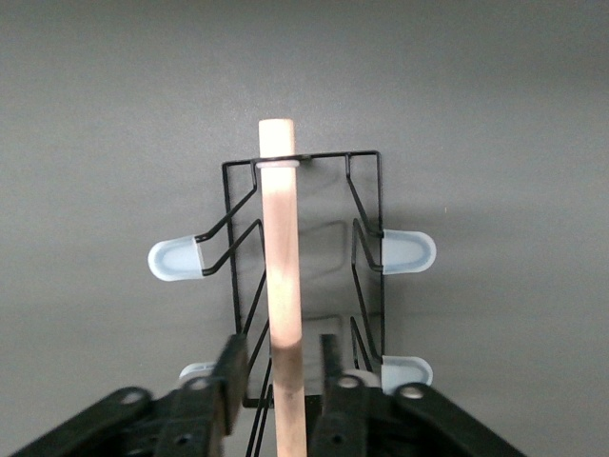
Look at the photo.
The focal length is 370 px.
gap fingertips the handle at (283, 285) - 4.4 cm.
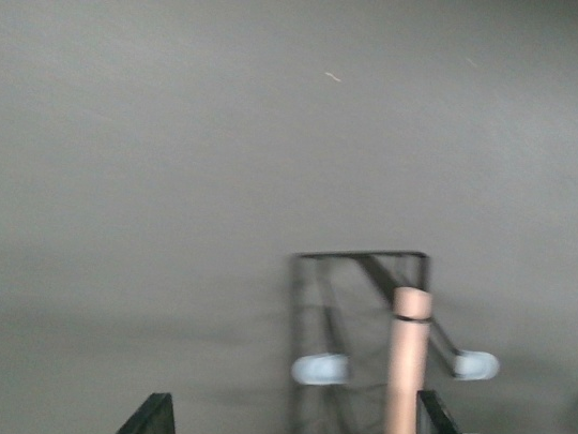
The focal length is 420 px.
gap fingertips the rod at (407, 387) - 9.9 cm.
